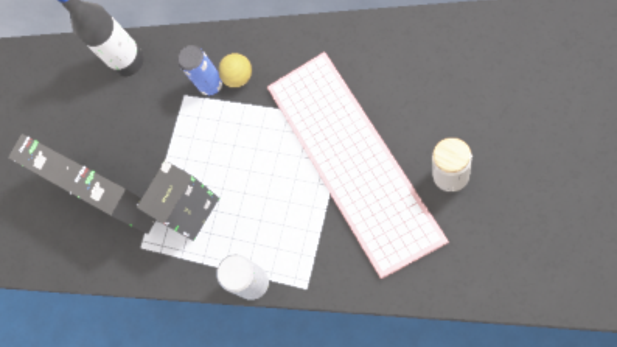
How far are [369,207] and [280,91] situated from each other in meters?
0.291

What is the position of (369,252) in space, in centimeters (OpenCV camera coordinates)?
(10.4, 14.0, 127.1)

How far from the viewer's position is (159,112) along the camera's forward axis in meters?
1.441

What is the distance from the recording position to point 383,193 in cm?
129.3

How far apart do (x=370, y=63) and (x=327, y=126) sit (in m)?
0.153

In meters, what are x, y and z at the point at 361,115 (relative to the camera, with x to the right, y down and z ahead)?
(0.095, -0.108, 1.345)

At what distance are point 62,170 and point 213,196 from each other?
290mm

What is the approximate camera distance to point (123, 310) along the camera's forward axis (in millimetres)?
1994

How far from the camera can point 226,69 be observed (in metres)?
1.367

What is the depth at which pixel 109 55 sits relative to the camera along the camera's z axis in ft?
4.525

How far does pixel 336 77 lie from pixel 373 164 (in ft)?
0.628

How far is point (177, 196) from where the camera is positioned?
1.204m

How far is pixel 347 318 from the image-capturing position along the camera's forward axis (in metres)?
1.882

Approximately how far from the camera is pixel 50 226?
1.413 metres

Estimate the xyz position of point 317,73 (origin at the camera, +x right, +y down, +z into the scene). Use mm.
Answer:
(15, -193, 1381)

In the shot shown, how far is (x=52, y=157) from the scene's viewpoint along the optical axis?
125.7cm
